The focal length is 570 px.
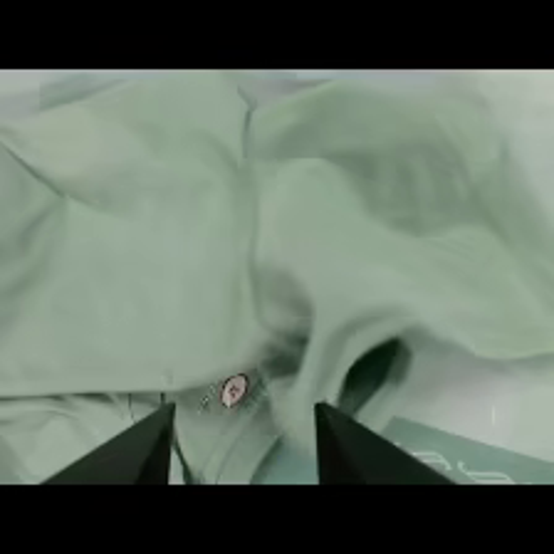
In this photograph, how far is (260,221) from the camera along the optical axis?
0.332 meters

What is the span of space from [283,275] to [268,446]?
0.363 ft

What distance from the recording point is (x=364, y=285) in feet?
1.032

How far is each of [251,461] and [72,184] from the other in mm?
216

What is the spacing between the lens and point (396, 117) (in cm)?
30.1

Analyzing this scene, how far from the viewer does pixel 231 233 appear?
344mm

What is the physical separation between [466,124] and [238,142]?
0.125 meters

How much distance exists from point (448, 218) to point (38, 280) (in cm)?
26.6

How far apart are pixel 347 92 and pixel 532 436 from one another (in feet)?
0.692

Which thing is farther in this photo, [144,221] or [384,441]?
[144,221]

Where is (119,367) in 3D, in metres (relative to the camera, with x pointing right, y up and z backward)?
(-0.079, -0.039, -0.372)

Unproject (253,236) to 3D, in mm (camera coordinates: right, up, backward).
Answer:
(8, 42, -335)

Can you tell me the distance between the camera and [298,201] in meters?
0.325

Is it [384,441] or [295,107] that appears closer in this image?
[384,441]

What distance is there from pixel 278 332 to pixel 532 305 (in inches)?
5.42

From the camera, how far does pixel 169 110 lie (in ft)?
1.138

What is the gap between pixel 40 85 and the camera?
1.228 feet

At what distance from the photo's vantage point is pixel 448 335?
309mm

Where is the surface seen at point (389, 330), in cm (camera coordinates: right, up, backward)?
(8.3, -1.3, -31.7)

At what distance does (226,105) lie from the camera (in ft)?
1.102
